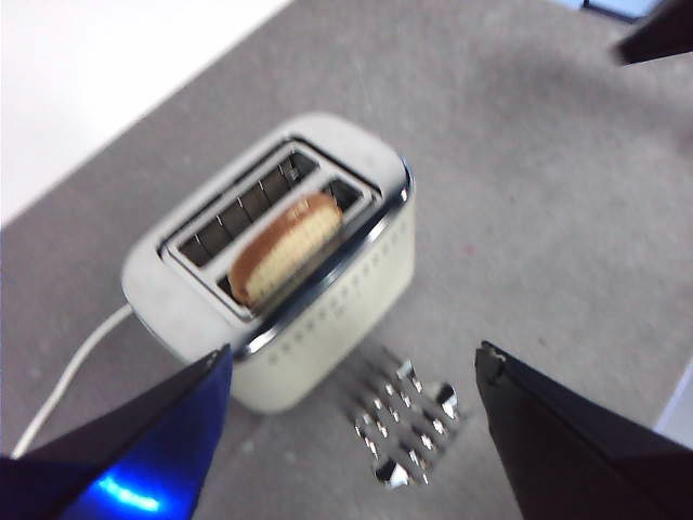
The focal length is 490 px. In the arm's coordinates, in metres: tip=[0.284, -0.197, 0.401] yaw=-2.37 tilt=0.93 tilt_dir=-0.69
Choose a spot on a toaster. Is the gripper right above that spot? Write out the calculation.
Toaster: pixel (325, 316)
Where the gripper would land: (415, 513)
Offset right in the picture ≈ -0.061 m
Offset up in the picture ≈ 0.133 m
Picture right, in the arm's axes = (cos(yaw), sin(yaw)) = (cos(-2.37), sin(-2.37)) = (-0.717, -0.697)
Picture up, in the arm's axes = (-sin(yaw), cos(yaw)) = (0.697, -0.717)
Move = offset right × picture right + offset up × picture up = -0.061 × (-0.717, -0.697) + 0.133 × (0.697, -0.717) = (0.136, -0.053) m
Target = tip + move = (0.284, -0.197) + (0.136, -0.053) = (0.420, -0.250) m
Length of the move = √(0.136² + (-0.053)²) = 0.146 m
Lined up (within 0.02 m)? 0.146 ≥ 0.02, so no
